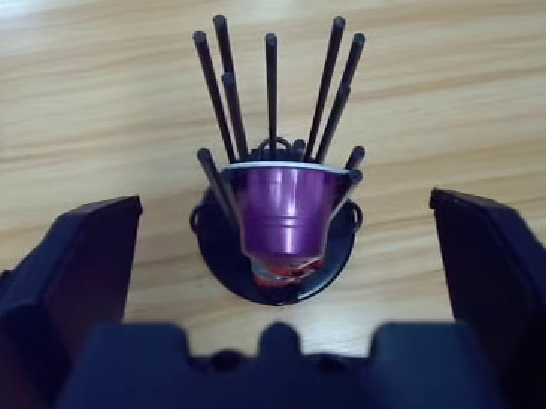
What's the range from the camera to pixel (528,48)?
35 cm
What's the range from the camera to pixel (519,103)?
34 cm
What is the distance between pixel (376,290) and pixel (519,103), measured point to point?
18 cm
